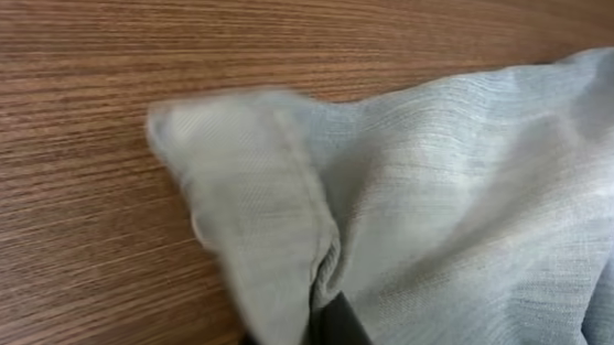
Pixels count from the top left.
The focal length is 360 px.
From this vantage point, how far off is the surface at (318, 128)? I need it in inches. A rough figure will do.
6 inches
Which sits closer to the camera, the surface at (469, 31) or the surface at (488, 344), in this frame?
the surface at (488, 344)
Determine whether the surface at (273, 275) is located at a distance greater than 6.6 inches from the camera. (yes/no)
no
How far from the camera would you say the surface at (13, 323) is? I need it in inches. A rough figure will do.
4 inches
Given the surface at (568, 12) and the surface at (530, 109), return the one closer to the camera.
the surface at (530, 109)
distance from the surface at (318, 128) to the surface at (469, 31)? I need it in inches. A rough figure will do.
5 inches
